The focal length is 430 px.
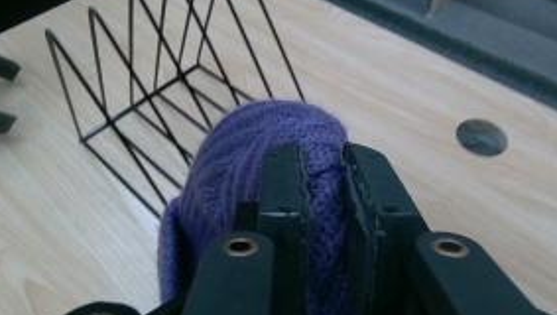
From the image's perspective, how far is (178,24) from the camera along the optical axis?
55.7 cm

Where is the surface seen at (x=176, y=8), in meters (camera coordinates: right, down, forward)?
(-0.139, -0.203, 0.581)

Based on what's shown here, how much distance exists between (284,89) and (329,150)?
0.36 m

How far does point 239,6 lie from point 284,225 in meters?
0.55

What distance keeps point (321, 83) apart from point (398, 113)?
91 mm

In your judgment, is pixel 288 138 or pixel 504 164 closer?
pixel 288 138

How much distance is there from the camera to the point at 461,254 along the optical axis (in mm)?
68

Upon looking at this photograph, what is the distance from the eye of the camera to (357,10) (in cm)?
155.3

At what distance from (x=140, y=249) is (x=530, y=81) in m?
1.32

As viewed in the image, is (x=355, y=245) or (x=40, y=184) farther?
(x=40, y=184)

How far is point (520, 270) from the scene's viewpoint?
336mm

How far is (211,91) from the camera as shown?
477 mm

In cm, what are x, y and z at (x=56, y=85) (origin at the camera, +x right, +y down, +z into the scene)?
(-25.7, -8.3, 49.6)

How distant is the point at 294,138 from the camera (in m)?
0.13

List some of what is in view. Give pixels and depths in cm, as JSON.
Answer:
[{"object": "grommet", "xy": [481, 136], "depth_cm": 42.1}]

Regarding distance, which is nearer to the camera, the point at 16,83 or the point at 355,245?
the point at 355,245

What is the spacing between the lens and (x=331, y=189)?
10.5 cm

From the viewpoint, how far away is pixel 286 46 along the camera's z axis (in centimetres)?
52.1
